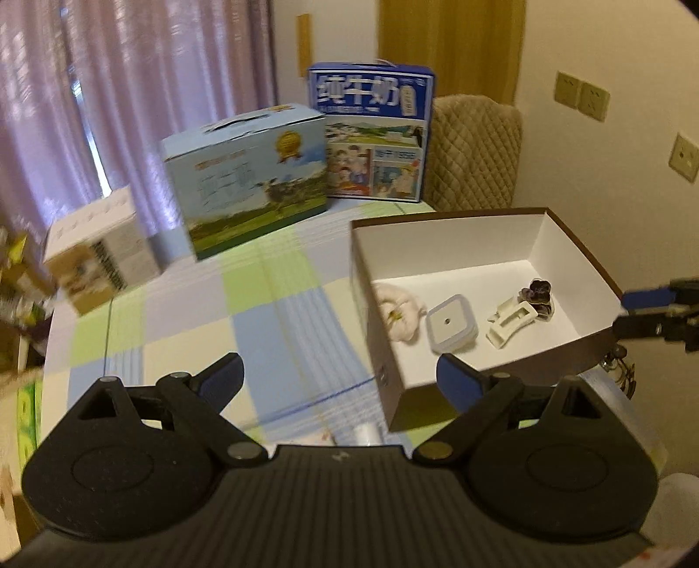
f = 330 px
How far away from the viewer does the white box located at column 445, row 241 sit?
Around 47.6 centimetres
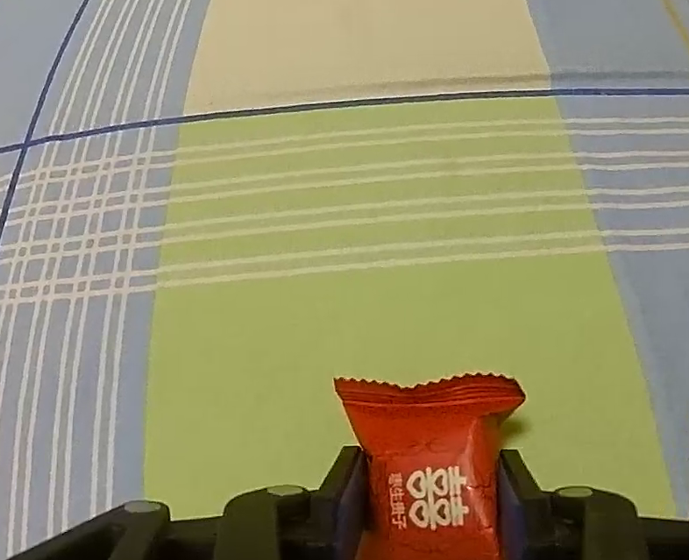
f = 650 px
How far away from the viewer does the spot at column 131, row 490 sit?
Around 17.6 centimetres
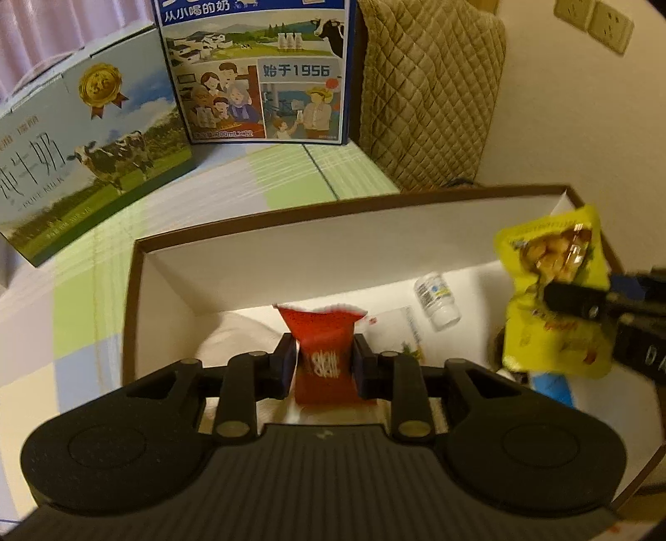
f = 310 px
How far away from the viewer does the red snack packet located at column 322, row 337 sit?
Around 14.2 centimetres
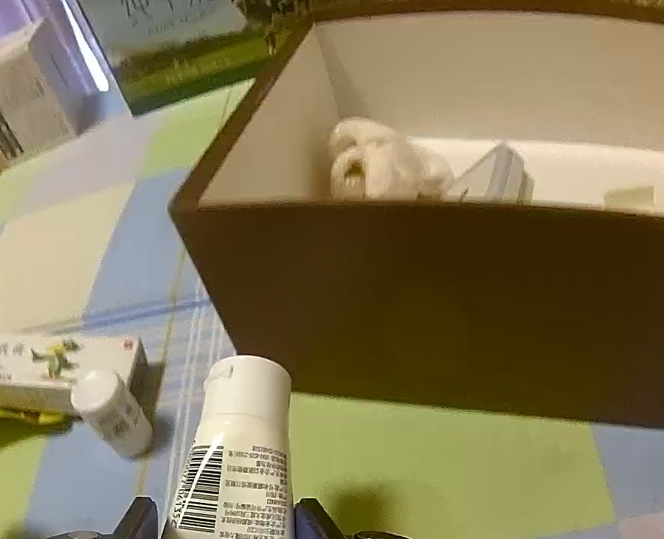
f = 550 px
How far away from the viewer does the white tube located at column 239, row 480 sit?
Around 13.2 centimetres
